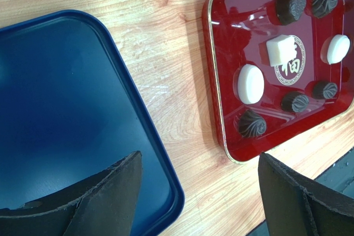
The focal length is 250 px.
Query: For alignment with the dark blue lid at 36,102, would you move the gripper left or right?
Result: left
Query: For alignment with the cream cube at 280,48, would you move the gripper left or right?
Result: right
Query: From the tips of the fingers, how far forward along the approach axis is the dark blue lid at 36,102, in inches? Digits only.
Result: 1.3
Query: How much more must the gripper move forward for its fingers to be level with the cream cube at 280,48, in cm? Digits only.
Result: 14.5
